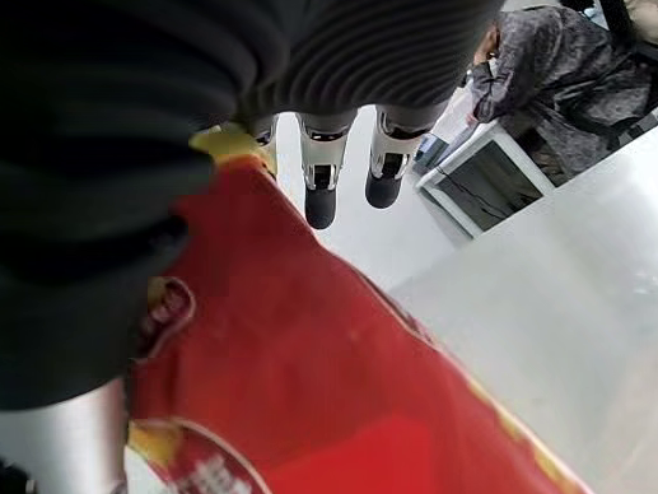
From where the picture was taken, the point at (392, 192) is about 0.165m away.
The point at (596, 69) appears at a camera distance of 1.561m.
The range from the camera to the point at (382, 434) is 0.101m.
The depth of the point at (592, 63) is 1.562m.
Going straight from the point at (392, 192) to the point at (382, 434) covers 0.095m.
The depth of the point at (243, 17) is 0.058m.
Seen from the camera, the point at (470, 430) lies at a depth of 0.106m.
